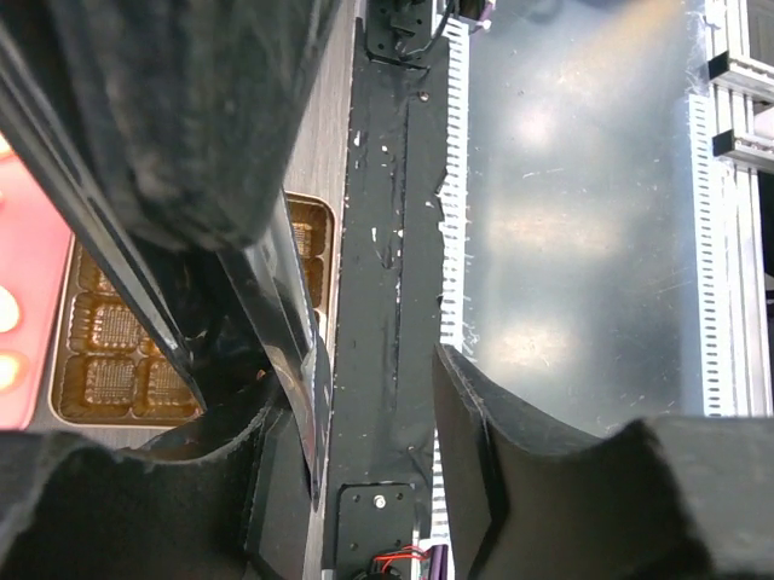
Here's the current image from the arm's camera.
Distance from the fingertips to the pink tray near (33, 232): thirty-four centimetres.
